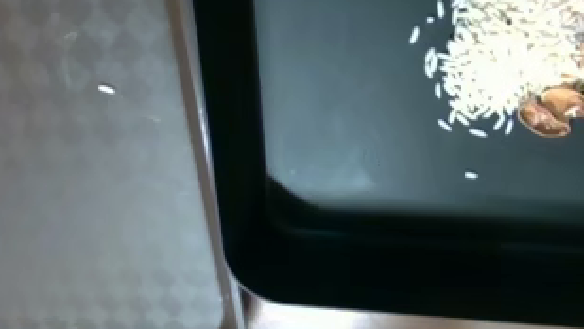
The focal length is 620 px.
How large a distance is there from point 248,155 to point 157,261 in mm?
87

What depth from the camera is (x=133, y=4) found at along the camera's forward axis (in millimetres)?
247

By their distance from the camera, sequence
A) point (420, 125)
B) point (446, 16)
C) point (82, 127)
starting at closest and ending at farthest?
point (446, 16) → point (420, 125) → point (82, 127)

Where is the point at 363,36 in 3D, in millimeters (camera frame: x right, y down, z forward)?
(27, -47, 235)

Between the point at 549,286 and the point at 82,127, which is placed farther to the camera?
the point at 82,127

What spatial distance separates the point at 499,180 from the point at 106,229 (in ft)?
0.607

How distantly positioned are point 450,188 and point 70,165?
0.172 m

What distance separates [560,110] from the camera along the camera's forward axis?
0.757ft

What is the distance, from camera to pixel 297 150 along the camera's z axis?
263 mm

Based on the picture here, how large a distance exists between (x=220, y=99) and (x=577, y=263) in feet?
0.536

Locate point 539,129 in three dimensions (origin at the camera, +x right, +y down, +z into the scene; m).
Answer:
(0.096, -0.013, 0.236)

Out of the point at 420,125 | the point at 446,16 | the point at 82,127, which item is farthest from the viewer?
the point at 82,127

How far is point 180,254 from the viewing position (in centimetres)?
30.0

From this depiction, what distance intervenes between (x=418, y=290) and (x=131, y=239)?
0.467ft

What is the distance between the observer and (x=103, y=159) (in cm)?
28.3

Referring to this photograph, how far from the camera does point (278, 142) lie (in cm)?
26.3

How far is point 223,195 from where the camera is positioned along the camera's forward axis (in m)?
0.237

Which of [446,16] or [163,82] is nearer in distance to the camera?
[446,16]

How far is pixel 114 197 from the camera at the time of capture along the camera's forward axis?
0.292 m

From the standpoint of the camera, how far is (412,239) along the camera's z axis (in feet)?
0.887

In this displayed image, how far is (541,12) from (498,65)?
2.3cm

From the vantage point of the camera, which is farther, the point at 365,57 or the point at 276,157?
the point at 276,157

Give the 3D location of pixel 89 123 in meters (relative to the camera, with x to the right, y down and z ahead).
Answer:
(-0.089, -0.017, 0.276)
